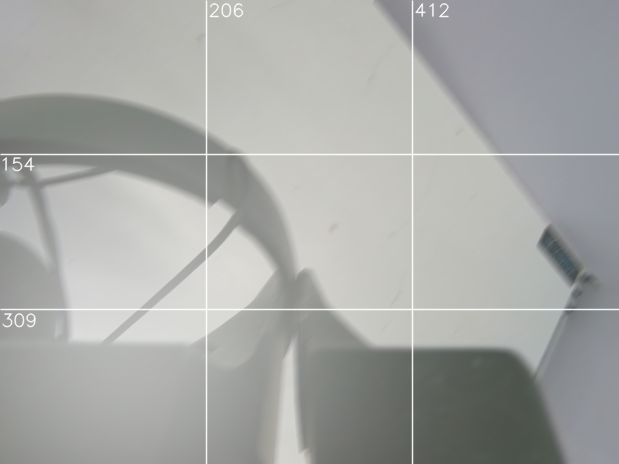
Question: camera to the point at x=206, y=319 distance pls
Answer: around 0.332 m

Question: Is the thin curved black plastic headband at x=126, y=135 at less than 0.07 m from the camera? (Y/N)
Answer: N

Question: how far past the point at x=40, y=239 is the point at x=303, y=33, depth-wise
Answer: around 0.081 m

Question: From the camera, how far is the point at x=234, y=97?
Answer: around 0.334 m

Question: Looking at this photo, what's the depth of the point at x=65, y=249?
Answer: around 0.285 m

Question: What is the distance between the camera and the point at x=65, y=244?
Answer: around 0.285 m

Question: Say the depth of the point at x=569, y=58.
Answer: around 0.338 m

